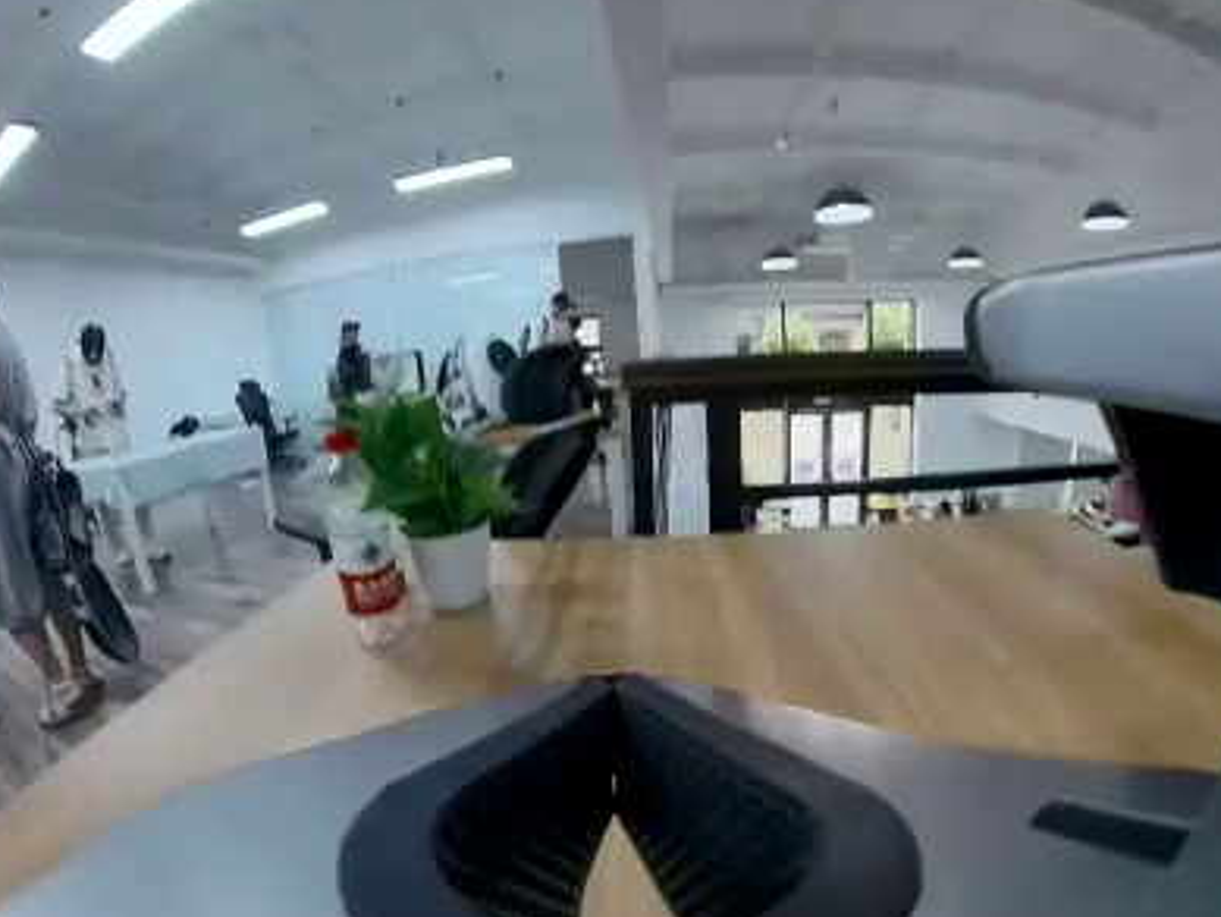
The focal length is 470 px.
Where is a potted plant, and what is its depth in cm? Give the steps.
Pixel: (441, 485)
Edge pixels: (383, 399), (488, 567)
Size in the image = sqrt((488 - 383)**2 + (567 - 399)**2) = 198 px
Actual size ~ 22.4 cm
Distance = focal length * actual size / size in the image = 470 * 22.4 / 198 = 53.2 cm
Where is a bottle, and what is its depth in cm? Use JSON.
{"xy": [356, 535], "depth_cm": 43.2}
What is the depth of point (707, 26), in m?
2.91
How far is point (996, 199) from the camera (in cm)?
512.3
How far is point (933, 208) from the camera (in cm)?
559.3
